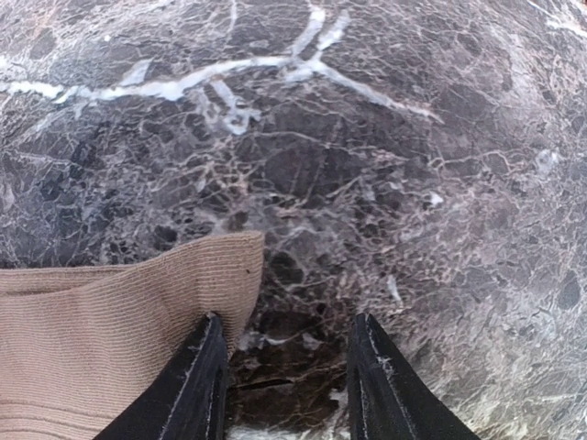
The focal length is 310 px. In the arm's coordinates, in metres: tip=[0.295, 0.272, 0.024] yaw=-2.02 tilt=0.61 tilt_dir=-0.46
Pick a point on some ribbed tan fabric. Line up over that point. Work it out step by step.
Ribbed tan fabric: at (90, 334)
Where the gripper would land: (288, 318)
Offset right in the picture ≈ -0.067 m
Offset up in the picture ≈ -0.008 m
Picture right, in the arm's axes = (cos(yaw), sin(yaw)) = (cos(-2.02), sin(-2.02)) = (-0.434, -0.901)
Picture up, in the arm's axes = (-sin(yaw), cos(yaw)) = (0.901, -0.434)
Move = offset right · picture right + offset up · picture up = -0.067 · (-0.434, -0.901) + (-0.008) · (0.901, -0.434) = (0.022, 0.064) m
Goal = tip + move = (0.295, 0.272) + (0.022, 0.064) = (0.317, 0.336) m
Length of the move = √(0.022² + 0.064²) = 0.068 m
Lined up before moving (within 0.02 m)? 0.068 ≥ 0.02, so no
